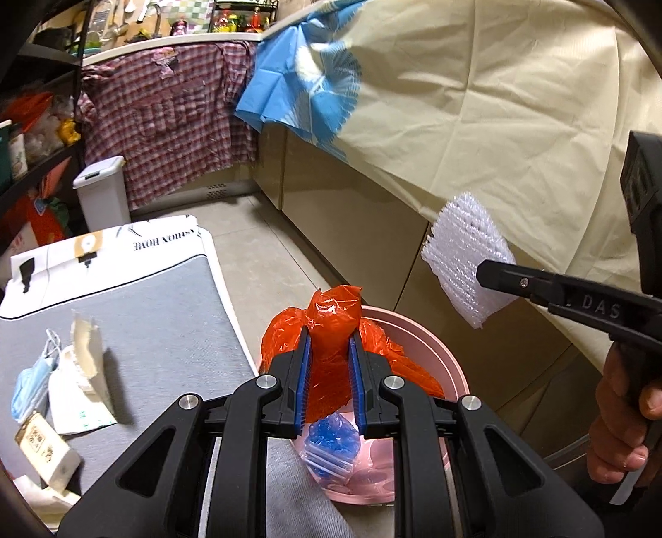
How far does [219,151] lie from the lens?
94.5cm

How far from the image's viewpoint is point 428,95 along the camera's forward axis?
0.900 feet

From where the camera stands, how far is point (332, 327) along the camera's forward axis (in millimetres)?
108

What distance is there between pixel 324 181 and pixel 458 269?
52.7 cm

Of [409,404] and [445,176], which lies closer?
[409,404]

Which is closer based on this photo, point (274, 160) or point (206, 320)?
point (206, 320)

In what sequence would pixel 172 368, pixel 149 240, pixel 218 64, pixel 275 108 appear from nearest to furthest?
pixel 172 368, pixel 149 240, pixel 275 108, pixel 218 64

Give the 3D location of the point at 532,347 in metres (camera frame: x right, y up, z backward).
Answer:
(0.284, -0.110, -0.263)

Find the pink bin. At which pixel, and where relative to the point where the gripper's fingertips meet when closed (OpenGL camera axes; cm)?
(418, 327), offset (11.9, -4.4, -19.5)

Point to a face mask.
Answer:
[29,383]

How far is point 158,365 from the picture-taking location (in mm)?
186

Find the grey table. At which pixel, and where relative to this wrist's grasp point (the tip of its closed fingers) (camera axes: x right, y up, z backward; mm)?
(166, 315), offset (-178, -14, -100)

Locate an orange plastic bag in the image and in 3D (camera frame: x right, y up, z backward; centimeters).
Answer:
(331, 331), at (0.0, -2.7, -10.8)

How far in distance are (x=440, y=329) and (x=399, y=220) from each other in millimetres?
213

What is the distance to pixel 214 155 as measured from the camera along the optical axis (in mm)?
951

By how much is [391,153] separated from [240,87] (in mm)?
857

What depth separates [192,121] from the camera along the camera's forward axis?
81.9 centimetres

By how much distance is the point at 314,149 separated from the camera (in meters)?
0.634

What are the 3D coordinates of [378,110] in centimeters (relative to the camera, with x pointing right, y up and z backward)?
(7.6, 25.5, -34.6)

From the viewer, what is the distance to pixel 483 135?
232 mm

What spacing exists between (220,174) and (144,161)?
0.391 m
